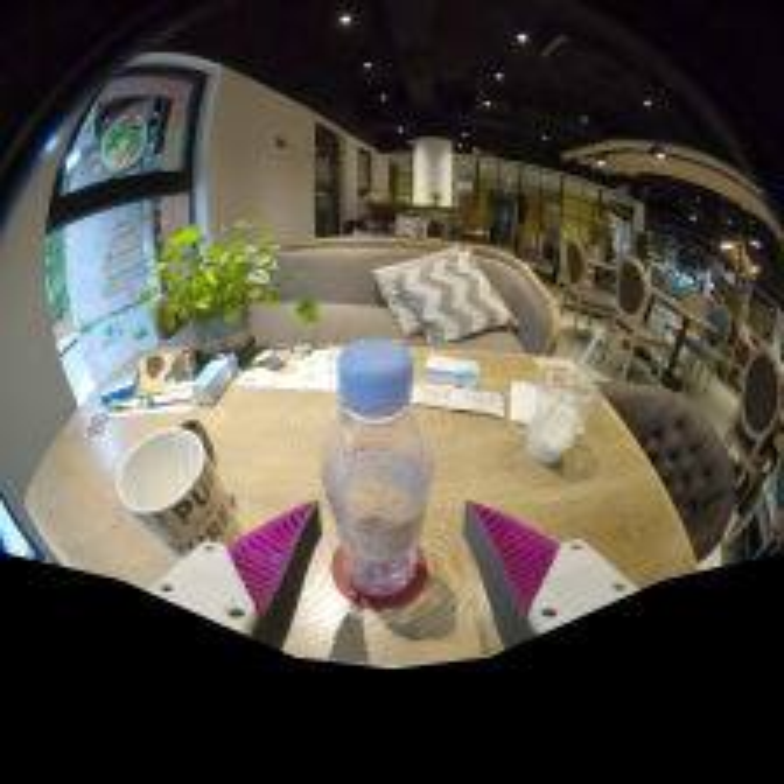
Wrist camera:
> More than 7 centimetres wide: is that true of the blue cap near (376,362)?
no
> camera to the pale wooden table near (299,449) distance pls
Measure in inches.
The depth is 15.1 inches.
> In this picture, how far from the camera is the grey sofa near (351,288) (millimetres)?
Maybe 1449 millimetres.
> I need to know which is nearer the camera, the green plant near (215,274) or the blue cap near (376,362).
The blue cap is nearer.
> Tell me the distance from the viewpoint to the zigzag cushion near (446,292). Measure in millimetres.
That's 1190 millimetres.
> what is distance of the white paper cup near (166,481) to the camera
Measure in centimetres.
20.9 centimetres.
